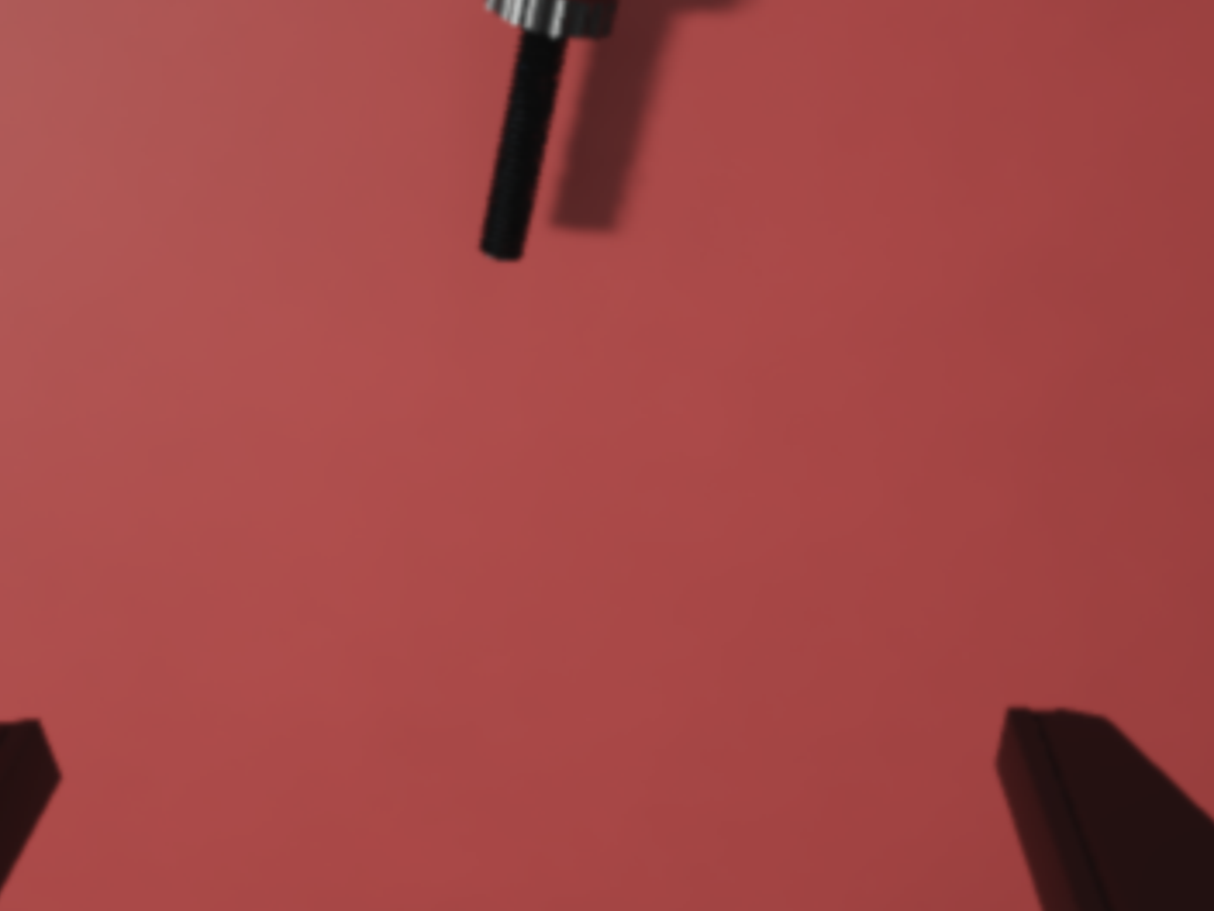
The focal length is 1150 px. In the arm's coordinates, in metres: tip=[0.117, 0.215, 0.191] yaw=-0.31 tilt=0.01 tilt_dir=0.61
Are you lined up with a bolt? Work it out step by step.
Bolt: pixel (536, 77)
Where the gripper would land: (587, 190)
Gap right in the picture ~ -0.006 m
Gap up in the picture ~ 0.022 m
Picture right, in the arm's axes = (cos(yaw), sin(yaw)) = (cos(-0.31), sin(-0.31)) = (0.952, -0.305)
Picture up, in the arm's axes = (-sin(yaw), cos(yaw)) = (0.305, 0.952)
Move = gap right * picture right + gap up * picture up = -0.006 * (0.952, -0.305) + 0.022 * (0.305, 0.952) = (0.001, 0.023) m
Target = tip + move = (0.117, 0.215) + (0.001, 0.023) = (0.118, 0.238) m
Distance to move = sqrt(0.001**2 + 0.023**2) = 0.023 m
Lined up (within 0.02 m)? 0.023 >= 0.02, so no
